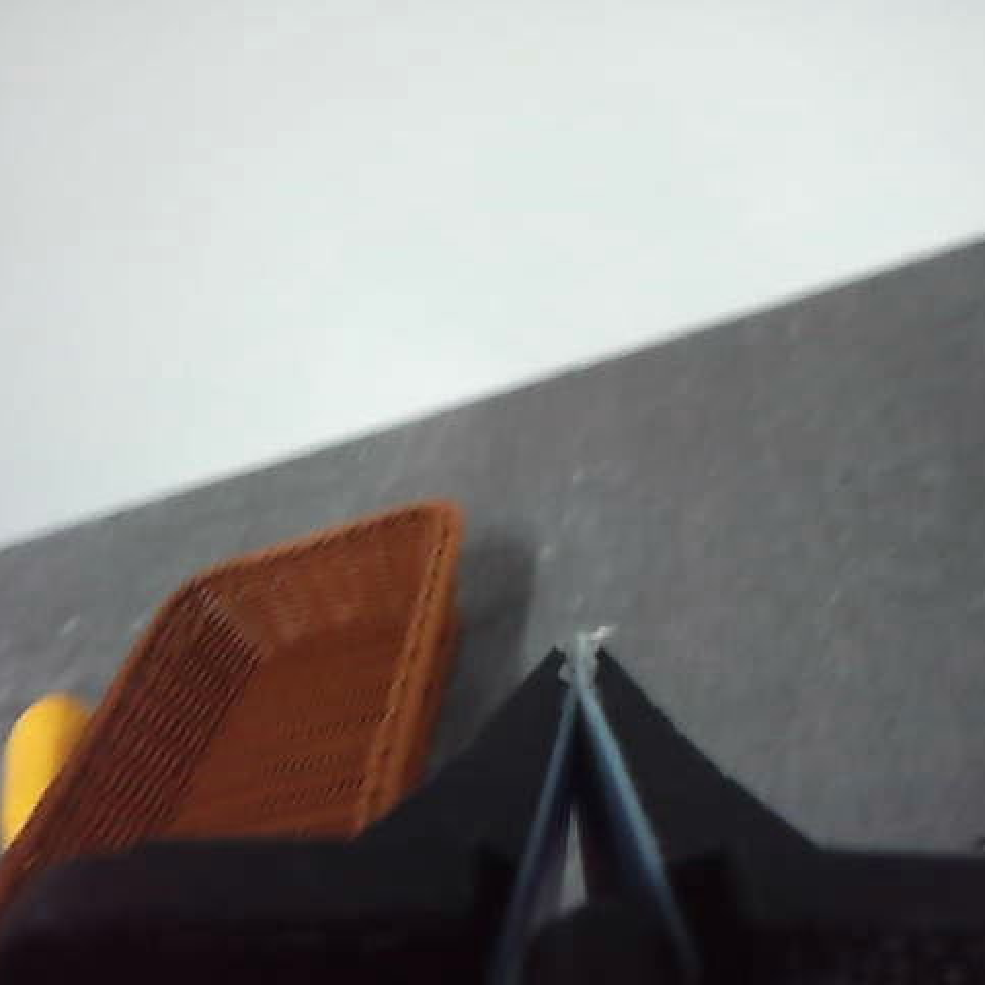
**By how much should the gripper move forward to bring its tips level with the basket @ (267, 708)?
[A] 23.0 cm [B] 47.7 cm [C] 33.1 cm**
[C]

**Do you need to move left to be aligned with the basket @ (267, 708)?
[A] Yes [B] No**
[A]

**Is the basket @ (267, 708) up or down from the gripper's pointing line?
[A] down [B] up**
[A]

